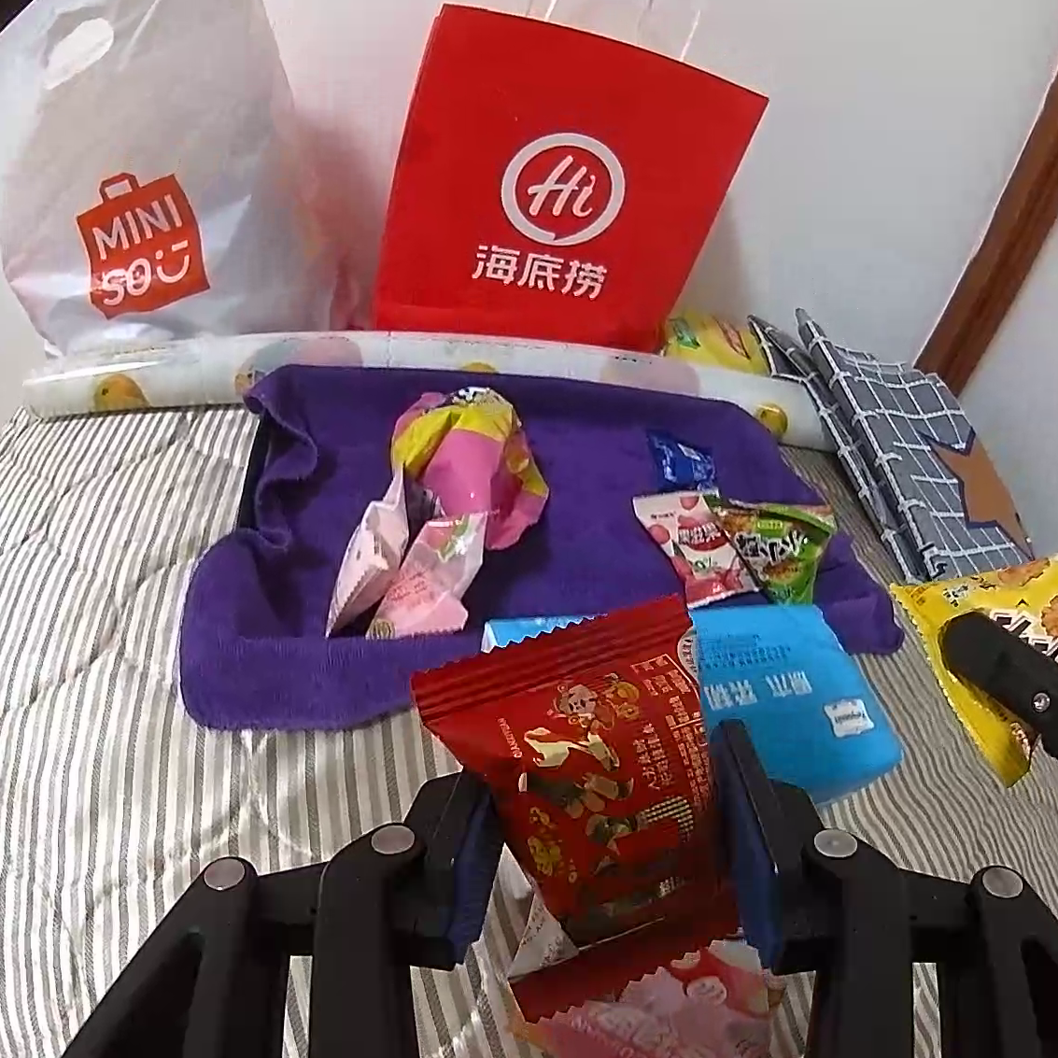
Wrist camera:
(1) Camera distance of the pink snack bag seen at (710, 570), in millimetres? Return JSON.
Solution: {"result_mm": 312}
